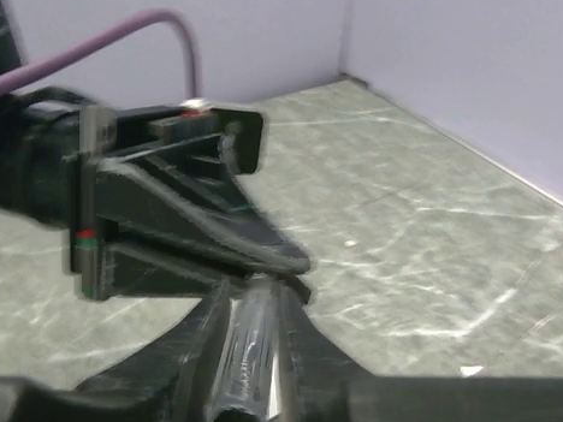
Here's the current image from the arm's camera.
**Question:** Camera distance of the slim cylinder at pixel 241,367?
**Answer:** 105 millimetres

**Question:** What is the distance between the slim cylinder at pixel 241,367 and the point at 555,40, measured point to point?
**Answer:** 621 millimetres

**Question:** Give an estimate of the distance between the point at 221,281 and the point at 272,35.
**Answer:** 667 millimetres

